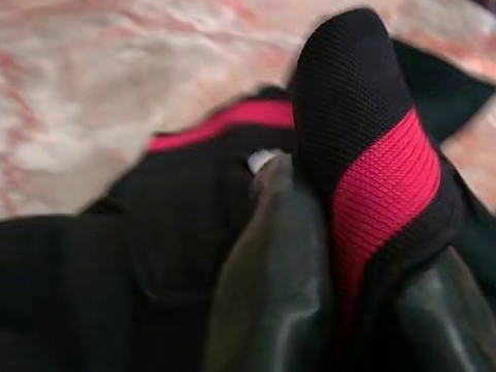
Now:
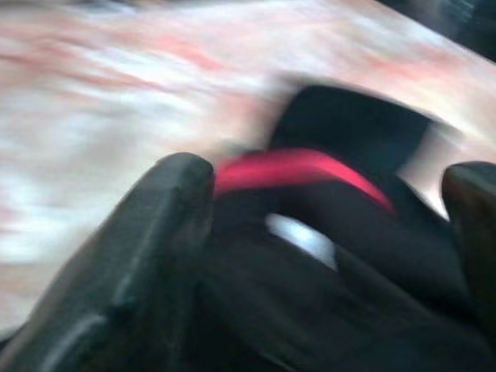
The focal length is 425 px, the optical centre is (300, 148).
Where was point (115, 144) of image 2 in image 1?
[145, 76]
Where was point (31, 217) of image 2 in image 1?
[54, 129]
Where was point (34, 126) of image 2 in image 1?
[72, 51]
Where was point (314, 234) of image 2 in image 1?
moved
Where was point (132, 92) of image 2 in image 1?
[169, 32]
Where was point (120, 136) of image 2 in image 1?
[151, 69]
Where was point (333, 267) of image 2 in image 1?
moved
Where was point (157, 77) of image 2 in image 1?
[197, 21]
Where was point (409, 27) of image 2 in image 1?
[463, 5]
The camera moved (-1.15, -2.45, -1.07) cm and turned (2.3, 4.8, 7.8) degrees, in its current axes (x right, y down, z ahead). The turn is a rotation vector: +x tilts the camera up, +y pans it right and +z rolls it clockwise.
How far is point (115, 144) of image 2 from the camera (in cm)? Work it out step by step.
In image 1: (145, 76)
Lens distortion: small
Without the rotation = (145, 76) rotated by (-2.3, -4.8, -7.8) degrees = (97, 116)
Disparity in y = 116 - 144 = -28 px
Pixels from centre = 116 - 148 = -32 px
Depth = (focal length * move down - pixels from centre * move ahead) / disparity = (425 * (-2.45) - (-32) * (-1.07)) / (-28) = (-1041.25 - 34.24) / (-28) = -1075.49 / (-28) = 38.4 cm
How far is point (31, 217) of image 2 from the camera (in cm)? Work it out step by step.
In image 1: (54, 129)
Lens distortion: small
Without the rotation = (54, 129) rotated by (-2.3, -4.8, -7.8) degrees = (5, 183)
Disparity in y = 183 - 217 = -34 px
Pixels from centre = 183 - 148 = 35 px
Depth = (focal length * move down - pixels from centre * move ahead) / disparity = (425 * (-2.45) - 35 * (-1.07)) / (-34) = (-1041.25 - (-37.45)) / (-34) = -1003.8 / (-34) = 29.5 cm
